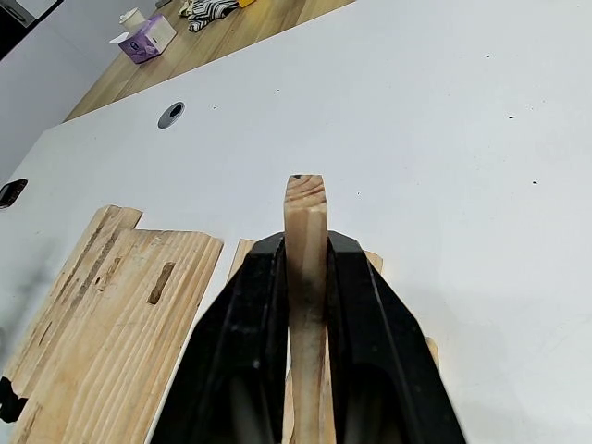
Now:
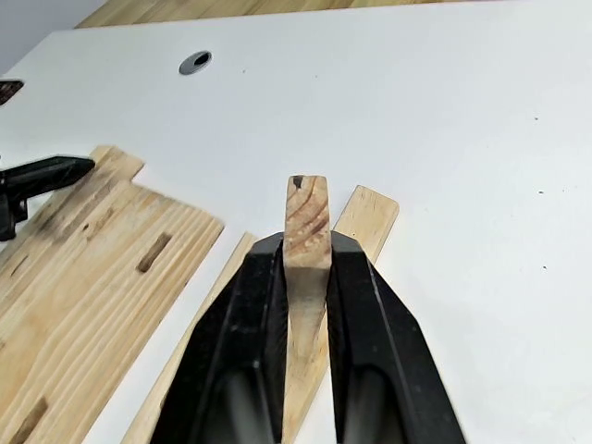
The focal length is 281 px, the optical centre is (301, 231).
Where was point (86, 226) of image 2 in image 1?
[98, 279]
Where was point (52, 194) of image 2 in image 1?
[65, 262]
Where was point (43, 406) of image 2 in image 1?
out of view
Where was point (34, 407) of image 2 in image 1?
out of view
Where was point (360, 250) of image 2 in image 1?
on the gripper
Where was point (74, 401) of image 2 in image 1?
[113, 442]
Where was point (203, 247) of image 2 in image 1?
[205, 265]
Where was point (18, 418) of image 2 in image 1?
out of view
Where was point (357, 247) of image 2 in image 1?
on the gripper
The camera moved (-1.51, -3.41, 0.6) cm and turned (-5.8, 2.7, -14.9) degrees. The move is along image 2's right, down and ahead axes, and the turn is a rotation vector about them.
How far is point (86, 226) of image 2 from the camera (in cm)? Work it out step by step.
In image 1: (98, 279)
Lens distortion: small
Corrected for the turn = (98, 279) rotated by (5.8, -2.7, 14.9) degrees = (76, 195)
Parallax in y = 195 − 226 = -31 px
Pixels from centre = 195 − 231 = -36 px
Depth = (focal length × move down − pixels from centre × move ahead) / parallax = (281 × (-3.41) − (-36) × 0.6) / (-31) = (-958.21 − (-21.6)) / (-31) = -936.61 / (-31) = 30.2 cm
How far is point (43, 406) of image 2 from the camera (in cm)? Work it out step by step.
In image 1: out of view, so can't triangulate
Depth by eye ≈ 21.6 cm
